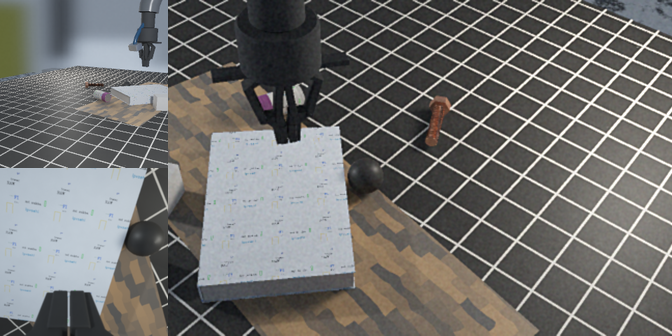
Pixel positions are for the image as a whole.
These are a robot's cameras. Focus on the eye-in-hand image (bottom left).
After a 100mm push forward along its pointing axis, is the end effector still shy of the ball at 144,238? nope
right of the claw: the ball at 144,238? yep
